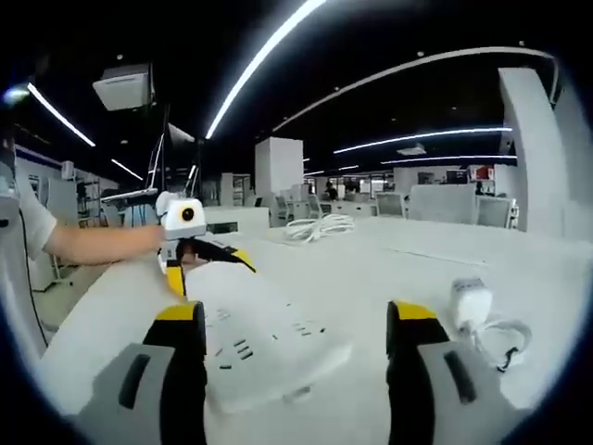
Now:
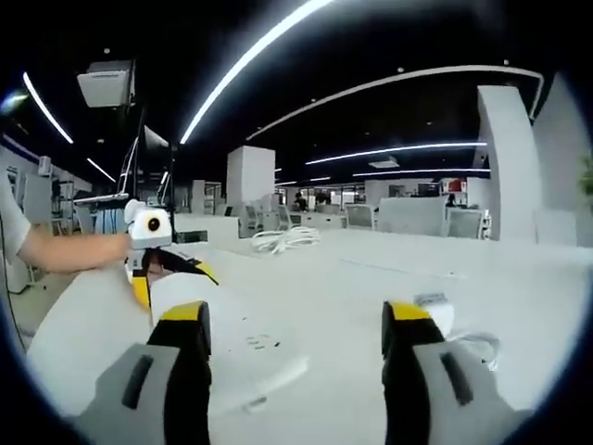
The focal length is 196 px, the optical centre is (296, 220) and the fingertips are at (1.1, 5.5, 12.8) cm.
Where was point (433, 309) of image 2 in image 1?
[470, 295]
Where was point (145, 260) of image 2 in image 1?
[178, 251]
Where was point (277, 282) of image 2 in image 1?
[315, 269]
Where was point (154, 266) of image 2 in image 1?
[188, 256]
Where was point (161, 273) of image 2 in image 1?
[196, 263]
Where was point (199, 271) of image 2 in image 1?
[236, 259]
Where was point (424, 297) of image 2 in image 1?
[463, 281]
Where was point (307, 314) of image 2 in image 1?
[347, 301]
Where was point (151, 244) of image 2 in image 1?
[185, 234]
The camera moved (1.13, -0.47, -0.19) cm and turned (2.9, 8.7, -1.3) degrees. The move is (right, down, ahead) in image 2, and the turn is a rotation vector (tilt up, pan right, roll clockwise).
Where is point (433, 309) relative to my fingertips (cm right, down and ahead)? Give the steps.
Same point in image 1: (470, 295)
Lens distortion: too large to triangulate
Depth by eye ≈ 12.6 cm
Right of the camera ≈ 11.9 cm
Down from the camera ≈ 7.7 cm
Offset = (right, down, depth) - fingertips = (11.9, 7.7, 12.6) - (1.1, 5.5, 12.8) = (10.8, 2.2, -0.2) cm
Would closing now pinch that exact spot? no
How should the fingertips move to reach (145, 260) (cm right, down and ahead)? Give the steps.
Same point in image 1: (178, 251)
Lens distortion: too large to triangulate
Depth by eye ≈ 22.5 cm
Right of the camera ≈ -22.6 cm
Down from the camera ≈ 6.0 cm
Offset = (right, down, depth) - fingertips = (-22.6, 6.0, 22.5) - (1.1, 5.5, 12.8) = (-23.7, 0.5, 9.7) cm
Would closing now pinch that exact spot? no
